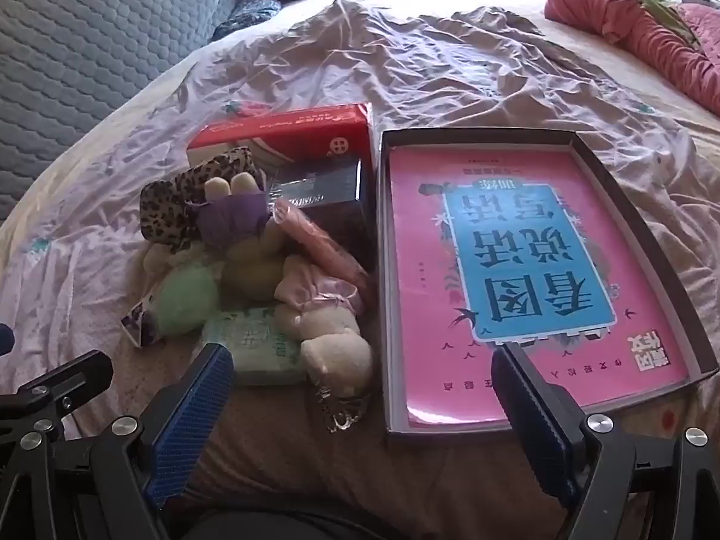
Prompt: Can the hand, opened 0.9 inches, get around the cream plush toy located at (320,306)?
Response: no

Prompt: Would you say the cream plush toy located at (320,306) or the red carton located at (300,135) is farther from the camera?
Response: The red carton is farther.

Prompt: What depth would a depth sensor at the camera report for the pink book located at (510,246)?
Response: Roughly 11 inches.

